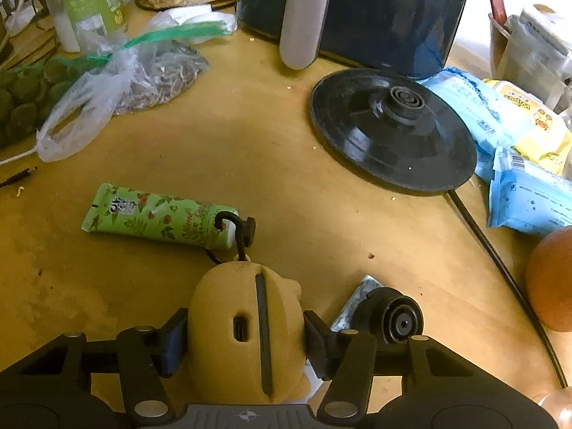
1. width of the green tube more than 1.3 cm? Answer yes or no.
yes
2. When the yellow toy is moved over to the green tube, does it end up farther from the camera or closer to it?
farther
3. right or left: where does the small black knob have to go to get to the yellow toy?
left
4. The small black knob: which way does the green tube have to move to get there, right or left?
right
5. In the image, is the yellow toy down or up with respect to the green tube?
down
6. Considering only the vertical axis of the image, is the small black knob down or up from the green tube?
down
